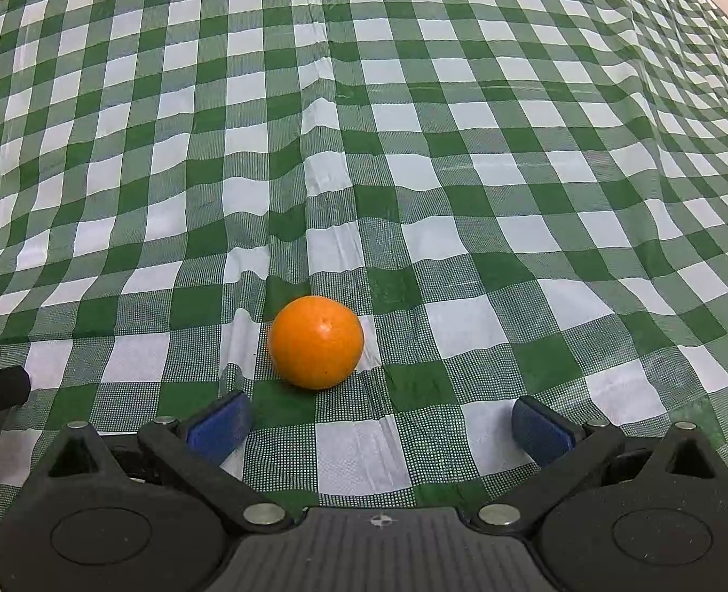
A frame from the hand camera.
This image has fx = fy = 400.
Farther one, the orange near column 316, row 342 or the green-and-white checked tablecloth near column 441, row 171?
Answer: The green-and-white checked tablecloth, by depth.
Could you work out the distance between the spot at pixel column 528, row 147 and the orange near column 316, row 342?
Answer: 223 mm or so.
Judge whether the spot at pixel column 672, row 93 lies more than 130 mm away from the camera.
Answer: Yes.
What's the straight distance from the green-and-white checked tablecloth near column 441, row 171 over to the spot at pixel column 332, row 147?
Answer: My estimate is 78 mm.
